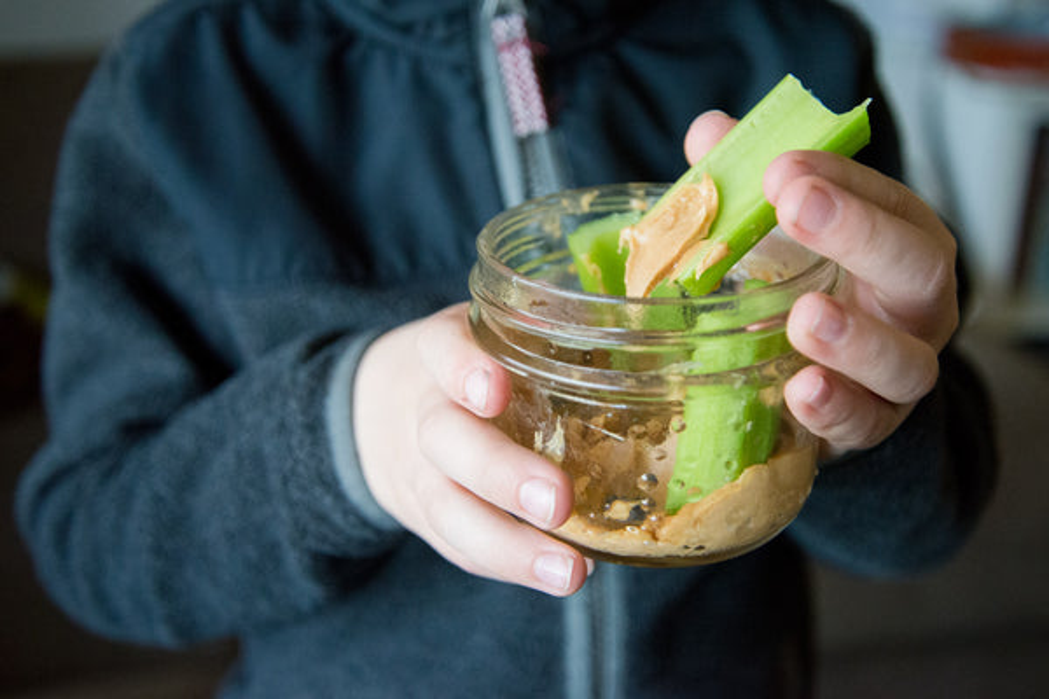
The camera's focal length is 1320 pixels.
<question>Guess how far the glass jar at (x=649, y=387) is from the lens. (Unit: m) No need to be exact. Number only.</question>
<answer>0.27</answer>
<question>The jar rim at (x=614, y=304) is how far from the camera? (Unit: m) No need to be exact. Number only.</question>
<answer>0.27</answer>
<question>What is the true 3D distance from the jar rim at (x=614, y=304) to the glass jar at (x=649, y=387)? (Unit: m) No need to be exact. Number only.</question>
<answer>0.02</answer>
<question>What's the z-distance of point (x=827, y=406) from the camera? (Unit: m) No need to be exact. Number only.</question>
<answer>0.27</answer>
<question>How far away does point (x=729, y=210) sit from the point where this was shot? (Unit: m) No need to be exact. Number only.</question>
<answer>0.27</answer>
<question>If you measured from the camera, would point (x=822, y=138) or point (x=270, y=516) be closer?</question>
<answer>point (x=822, y=138)</answer>
